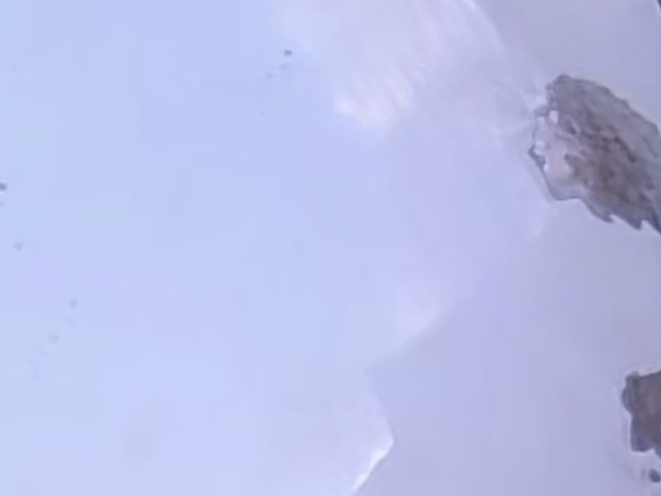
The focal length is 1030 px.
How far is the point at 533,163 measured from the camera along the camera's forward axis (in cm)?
53.1

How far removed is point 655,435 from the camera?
457mm

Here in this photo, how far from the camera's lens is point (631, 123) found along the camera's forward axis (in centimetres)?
58.8

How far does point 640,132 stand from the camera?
1.932 feet
